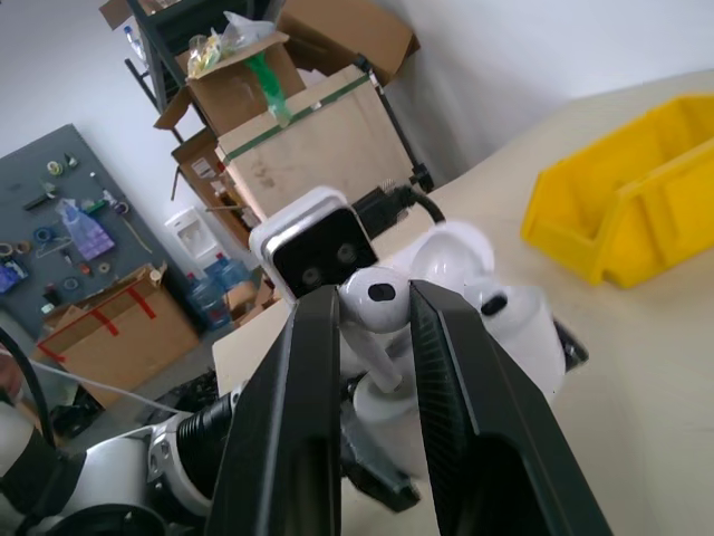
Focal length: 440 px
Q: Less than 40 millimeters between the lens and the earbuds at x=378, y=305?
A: No
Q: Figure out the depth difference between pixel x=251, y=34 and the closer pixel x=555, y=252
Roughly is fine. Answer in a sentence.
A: Depth-wise, pixel x=251, y=34 exceeds pixel x=555, y=252 by 711 millimeters.
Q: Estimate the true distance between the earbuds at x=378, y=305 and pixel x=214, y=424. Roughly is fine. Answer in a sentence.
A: The 3D distance between the earbuds at x=378, y=305 and pixel x=214, y=424 comes to 217 millimeters.
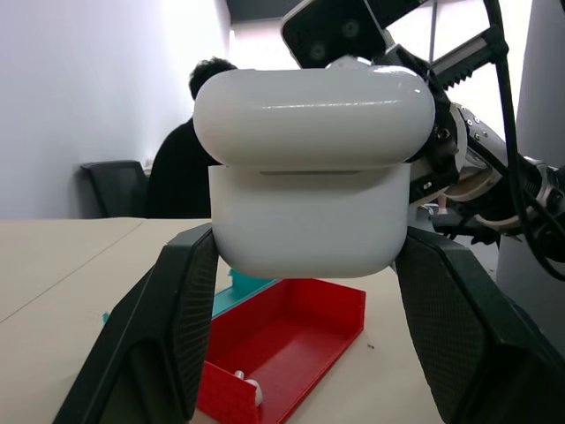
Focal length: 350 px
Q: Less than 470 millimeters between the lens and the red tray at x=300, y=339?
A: Yes
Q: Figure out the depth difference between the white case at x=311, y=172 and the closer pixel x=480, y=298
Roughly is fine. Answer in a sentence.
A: Depth-wise, the white case at x=311, y=172 exceeds pixel x=480, y=298 by 21 millimeters.
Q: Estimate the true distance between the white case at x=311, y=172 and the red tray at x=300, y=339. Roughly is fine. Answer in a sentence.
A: The 3D distance between the white case at x=311, y=172 and the red tray at x=300, y=339 comes to 258 millimeters.
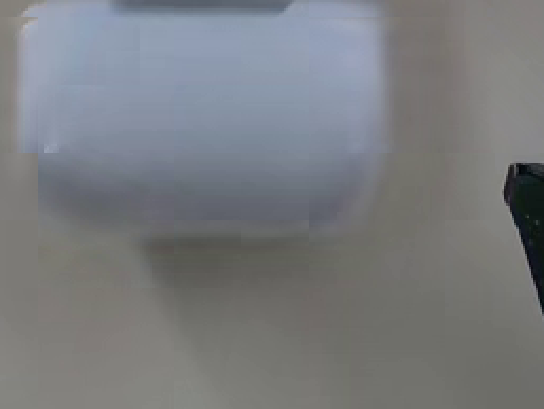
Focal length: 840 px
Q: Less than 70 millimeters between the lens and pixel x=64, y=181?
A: No
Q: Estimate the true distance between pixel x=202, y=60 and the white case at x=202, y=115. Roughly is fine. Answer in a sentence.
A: The 3D distance between pixel x=202, y=60 and the white case at x=202, y=115 comes to 7 millimeters.
